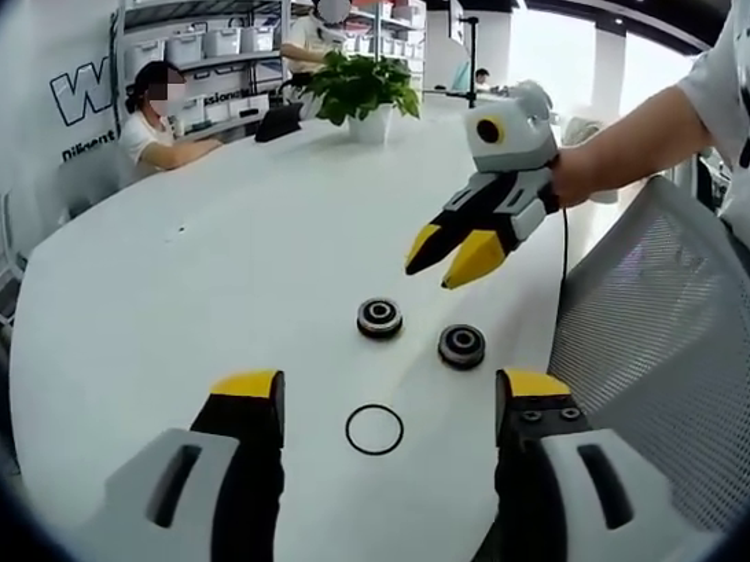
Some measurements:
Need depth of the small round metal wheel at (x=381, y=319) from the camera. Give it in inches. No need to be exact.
10 in
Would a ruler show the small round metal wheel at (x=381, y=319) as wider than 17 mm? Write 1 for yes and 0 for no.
1
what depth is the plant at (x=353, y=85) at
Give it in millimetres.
753 mm
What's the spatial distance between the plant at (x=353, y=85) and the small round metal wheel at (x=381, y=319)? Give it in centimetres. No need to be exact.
73 cm
